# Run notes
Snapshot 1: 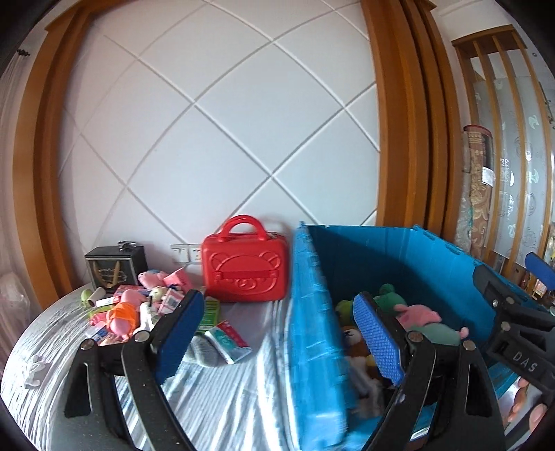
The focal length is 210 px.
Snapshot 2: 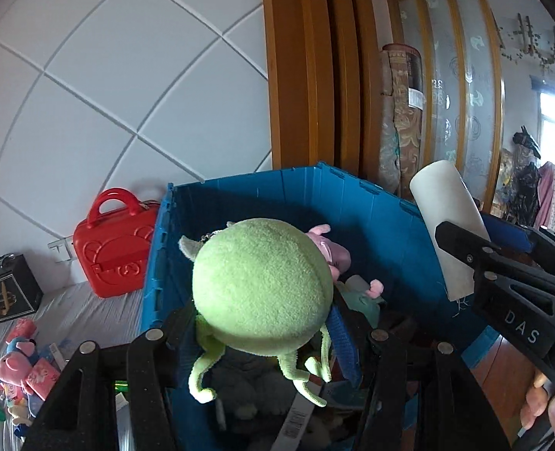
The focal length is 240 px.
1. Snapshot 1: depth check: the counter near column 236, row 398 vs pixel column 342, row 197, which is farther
Pixel column 342, row 197 is more distant.
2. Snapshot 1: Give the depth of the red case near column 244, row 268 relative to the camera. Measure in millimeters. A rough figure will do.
It's roughly 667 mm from the lens.
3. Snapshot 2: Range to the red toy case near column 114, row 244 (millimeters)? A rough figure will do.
Approximately 503 mm.
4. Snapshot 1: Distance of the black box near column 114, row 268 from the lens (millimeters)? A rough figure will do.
Around 641 mm.
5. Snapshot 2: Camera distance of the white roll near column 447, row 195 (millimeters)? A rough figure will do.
135 mm or so.
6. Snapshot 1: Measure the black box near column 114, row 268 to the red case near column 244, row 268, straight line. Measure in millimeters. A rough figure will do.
Looks like 523 mm.
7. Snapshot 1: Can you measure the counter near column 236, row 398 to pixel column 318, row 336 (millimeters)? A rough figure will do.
My estimate is 330 mm.
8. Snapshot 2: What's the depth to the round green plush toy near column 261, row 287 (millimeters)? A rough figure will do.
87 mm from the camera.
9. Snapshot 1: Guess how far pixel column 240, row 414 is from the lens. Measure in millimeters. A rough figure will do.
It's about 314 mm away.
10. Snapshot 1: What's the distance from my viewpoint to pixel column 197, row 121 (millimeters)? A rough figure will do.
Estimated at 665 mm.
